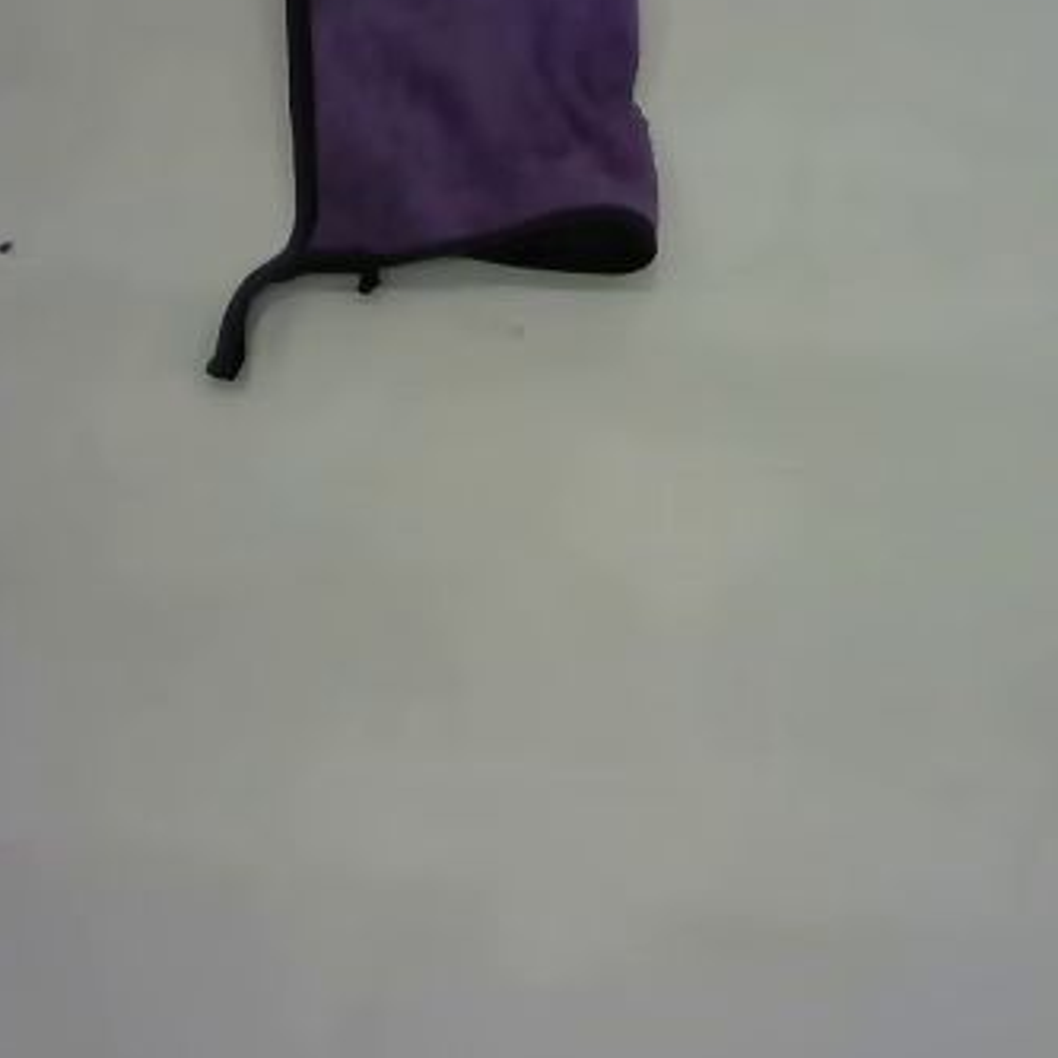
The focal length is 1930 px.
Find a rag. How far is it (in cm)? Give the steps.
Location: (465, 109)
Opposite edges: (293, 158), (652, 158)
Span in the image = 652 - 293 = 359 px
Actual span ≈ 10.7 cm
Distance = focal length * actual span / span in the image = 1930 * 10.7 / 359 = 57.5 cm
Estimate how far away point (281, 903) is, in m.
0.471
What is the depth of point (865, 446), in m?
0.540
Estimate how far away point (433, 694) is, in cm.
49.9
